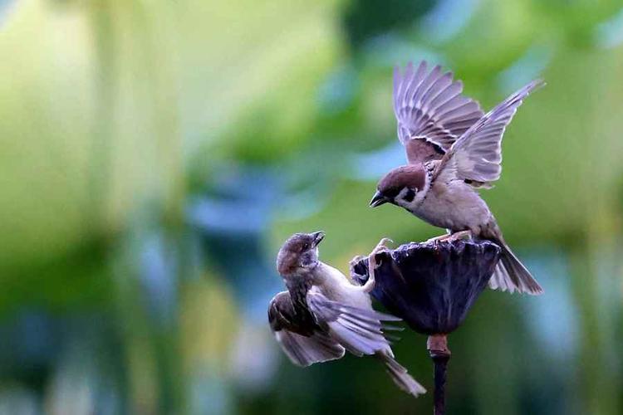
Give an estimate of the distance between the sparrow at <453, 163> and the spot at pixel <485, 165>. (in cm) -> Just about 2.1 centimeters.
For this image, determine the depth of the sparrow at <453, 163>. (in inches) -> I'd say 36.5 inches.
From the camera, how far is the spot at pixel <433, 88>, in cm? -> The depth is 101.9 centimeters.
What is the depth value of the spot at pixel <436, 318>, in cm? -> About 84.2 centimeters from the camera.
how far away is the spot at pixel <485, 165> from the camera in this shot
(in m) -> Looks like 0.927 meters.
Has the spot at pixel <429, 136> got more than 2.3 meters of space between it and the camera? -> No
